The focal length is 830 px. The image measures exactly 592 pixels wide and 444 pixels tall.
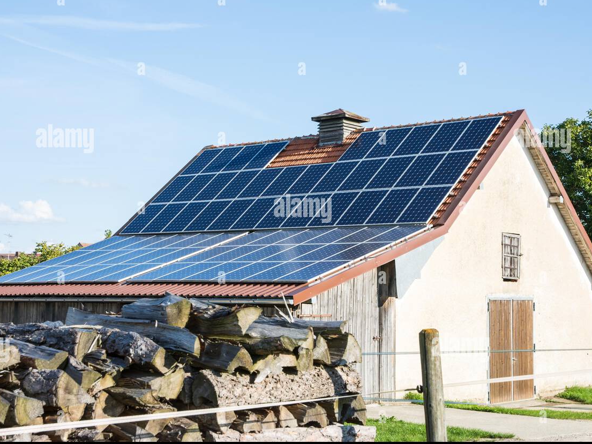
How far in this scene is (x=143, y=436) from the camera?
9.25 m

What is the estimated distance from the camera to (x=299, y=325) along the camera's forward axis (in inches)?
438

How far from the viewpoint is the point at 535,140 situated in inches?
894

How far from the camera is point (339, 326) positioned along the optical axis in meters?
11.7

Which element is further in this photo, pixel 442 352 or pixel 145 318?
pixel 442 352

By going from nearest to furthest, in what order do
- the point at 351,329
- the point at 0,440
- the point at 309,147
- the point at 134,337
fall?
the point at 0,440 → the point at 134,337 → the point at 351,329 → the point at 309,147

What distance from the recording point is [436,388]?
382 inches

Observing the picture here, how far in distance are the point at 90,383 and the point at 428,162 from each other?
14522 mm

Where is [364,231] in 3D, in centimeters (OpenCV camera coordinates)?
(163, 23, 1967)

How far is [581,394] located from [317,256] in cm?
944

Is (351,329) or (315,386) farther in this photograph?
(351,329)

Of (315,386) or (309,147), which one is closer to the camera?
(315,386)

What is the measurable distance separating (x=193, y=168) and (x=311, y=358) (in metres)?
17.8

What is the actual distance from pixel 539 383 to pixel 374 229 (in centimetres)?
721

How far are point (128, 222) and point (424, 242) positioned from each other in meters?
11.5

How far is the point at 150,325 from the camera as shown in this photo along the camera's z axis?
10.3m

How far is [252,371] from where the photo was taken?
34.1 feet

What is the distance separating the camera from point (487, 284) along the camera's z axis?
68.9 feet

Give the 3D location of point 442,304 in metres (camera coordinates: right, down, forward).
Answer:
(3.43, 1.94, 19.40)

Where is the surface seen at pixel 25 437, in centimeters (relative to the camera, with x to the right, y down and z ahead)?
(-266, 212, 814)

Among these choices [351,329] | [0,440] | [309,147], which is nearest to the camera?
[0,440]

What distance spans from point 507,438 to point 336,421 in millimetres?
3676

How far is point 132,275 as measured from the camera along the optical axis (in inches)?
762
